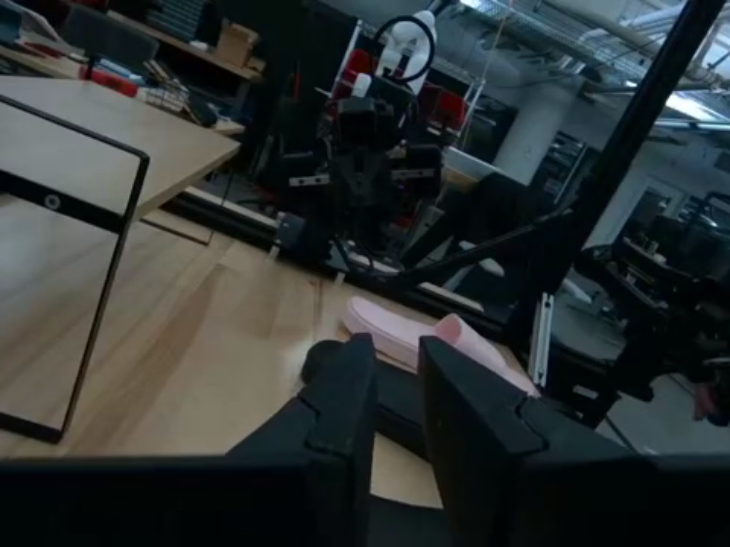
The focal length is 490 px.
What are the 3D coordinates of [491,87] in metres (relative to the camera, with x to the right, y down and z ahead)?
(1.113, -1.635, 4.356)

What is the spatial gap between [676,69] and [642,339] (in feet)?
1.429

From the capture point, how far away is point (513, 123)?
4429 millimetres

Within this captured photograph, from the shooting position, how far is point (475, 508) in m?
0.073

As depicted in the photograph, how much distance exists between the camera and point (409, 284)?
2.589 ft

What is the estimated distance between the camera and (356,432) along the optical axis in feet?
0.213

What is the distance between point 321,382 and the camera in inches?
3.17

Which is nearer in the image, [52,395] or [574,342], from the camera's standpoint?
[52,395]

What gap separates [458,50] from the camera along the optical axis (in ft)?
13.938

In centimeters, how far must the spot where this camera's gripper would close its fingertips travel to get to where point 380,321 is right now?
49.4

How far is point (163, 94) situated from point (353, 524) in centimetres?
257.9

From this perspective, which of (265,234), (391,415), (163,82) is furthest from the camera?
(163,82)

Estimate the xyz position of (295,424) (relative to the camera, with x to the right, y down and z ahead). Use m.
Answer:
(-0.009, 0.020, 0.066)

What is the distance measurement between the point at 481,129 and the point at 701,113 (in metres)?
1.911

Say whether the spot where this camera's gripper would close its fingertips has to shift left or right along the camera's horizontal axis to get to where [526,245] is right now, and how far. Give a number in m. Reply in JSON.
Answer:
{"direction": "right", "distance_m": 0.244}

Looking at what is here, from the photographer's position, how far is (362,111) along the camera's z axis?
56.4cm

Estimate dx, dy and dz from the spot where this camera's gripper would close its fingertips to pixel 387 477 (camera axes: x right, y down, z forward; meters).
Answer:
(0.010, 0.142, 0.279)

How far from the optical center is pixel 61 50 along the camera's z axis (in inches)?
104.21

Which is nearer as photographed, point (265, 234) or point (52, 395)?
point (52, 395)

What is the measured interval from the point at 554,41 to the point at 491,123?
829mm

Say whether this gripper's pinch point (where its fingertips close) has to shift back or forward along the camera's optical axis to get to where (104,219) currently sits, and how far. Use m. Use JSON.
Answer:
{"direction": "forward", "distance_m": 0.144}

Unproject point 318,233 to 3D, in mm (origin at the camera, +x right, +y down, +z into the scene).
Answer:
(-72, -61, 755)

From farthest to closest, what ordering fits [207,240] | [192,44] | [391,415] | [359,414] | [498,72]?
[498,72] → [192,44] → [207,240] → [391,415] → [359,414]

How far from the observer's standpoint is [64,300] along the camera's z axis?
41.8 centimetres

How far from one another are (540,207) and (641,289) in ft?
5.044

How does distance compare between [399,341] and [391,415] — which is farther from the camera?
[399,341]

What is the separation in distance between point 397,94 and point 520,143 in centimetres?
420.1
